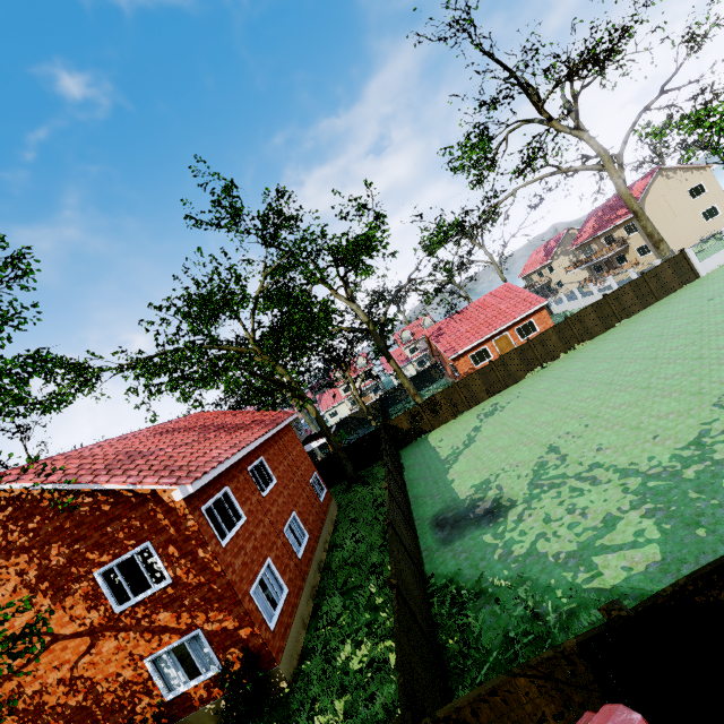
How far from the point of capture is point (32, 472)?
11.3 metres

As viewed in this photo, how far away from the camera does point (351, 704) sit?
8812 mm

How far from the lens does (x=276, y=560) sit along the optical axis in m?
13.6

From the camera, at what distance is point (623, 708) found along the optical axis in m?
2.81

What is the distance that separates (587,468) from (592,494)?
1620mm

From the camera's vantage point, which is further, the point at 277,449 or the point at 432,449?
the point at 432,449

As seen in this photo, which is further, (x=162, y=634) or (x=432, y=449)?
(x=432, y=449)

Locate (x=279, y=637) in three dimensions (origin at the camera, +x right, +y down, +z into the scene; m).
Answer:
(-2.58, 8.68, 11.41)

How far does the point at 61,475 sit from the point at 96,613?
14.1 ft

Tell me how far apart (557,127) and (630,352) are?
29198 mm

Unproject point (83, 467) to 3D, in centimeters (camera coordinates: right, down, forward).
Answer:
(-909, 345, 1180)

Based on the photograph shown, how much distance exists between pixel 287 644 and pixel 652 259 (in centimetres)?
5336

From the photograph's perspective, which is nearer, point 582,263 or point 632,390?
point 632,390

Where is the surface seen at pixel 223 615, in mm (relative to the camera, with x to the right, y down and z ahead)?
(-4109, 7531, 10734)

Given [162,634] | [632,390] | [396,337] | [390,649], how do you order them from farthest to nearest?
[396,337] → [632,390] → [162,634] → [390,649]

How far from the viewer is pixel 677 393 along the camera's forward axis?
1417 cm

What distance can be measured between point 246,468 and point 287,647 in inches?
252

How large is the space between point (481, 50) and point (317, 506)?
40.5m

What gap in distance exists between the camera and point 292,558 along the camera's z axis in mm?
14734

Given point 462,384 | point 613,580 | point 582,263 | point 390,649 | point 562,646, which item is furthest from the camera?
point 582,263

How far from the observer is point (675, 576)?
7.61 m

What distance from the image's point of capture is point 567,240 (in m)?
62.4

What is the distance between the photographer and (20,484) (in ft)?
34.9
